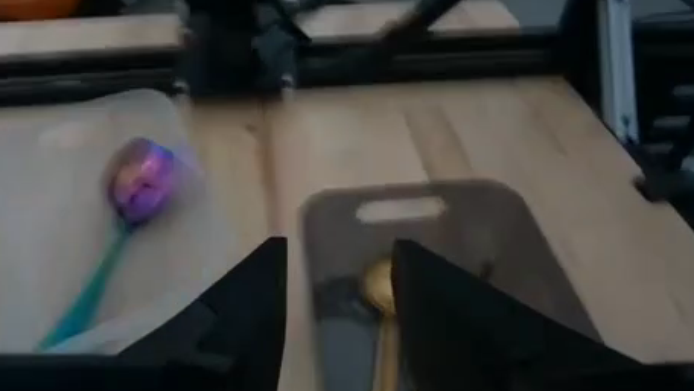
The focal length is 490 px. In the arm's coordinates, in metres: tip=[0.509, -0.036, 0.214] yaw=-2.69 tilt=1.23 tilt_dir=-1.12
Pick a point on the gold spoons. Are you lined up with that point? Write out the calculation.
Gold spoons: at (378, 291)
Where the gripper would land if lowered straight down: below the image
Gap right in the image ~ 0.037 m
Gap up in the image ~ 0.138 m
Image right, in the arm's axes = (cos(yaw), sin(yaw)) = (cos(-2.69), sin(-2.69)) = (-0.900, -0.436)
Image up, in the arm's axes = (-sin(yaw), cos(yaw)) = (0.436, -0.900)
Move = gap right * image right + gap up * image up = 0.037 * (-0.900, -0.436) + 0.138 * (0.436, -0.900) = (0.027, -0.140) m
Goal = tip + move = (0.509, -0.036) + (0.027, -0.140) = (0.536, -0.176) m
Length of the move = sqrt(0.027**2 + (-0.140)**2) = 0.143 m
Lined up (within 0.02 m)? 0.143 >= 0.02, so no
